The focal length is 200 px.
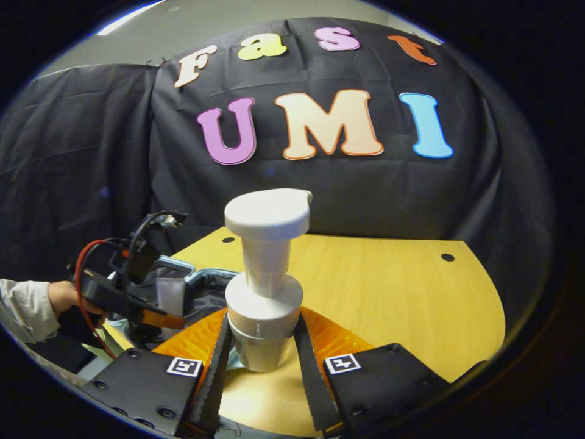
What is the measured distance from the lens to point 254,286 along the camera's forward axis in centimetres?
9.1

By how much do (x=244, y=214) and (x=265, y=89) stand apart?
2.657ft

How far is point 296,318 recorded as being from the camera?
0.10m

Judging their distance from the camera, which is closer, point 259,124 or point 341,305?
point 341,305

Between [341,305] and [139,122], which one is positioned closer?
[341,305]

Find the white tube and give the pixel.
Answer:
(170, 296)

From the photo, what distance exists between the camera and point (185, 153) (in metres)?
0.79

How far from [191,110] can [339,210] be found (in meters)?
0.86

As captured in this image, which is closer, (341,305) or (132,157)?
(341,305)

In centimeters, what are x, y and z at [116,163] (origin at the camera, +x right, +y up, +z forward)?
(-87.6, 34.6, 64.0)

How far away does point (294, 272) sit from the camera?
1.796ft

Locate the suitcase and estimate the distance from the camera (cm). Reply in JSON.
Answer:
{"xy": [203, 275], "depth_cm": 45.2}

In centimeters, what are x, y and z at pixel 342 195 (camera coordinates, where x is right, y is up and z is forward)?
(19.2, 10.3, 71.5)

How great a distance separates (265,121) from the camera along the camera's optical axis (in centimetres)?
66.6

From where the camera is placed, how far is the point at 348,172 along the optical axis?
67.9 centimetres

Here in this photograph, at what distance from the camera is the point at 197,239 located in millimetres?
962

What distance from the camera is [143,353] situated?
0.160 ft

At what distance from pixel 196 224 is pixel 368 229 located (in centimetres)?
82.7

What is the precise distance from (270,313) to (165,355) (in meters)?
0.06

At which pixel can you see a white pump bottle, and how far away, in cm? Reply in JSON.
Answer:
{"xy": [265, 274], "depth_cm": 8.4}
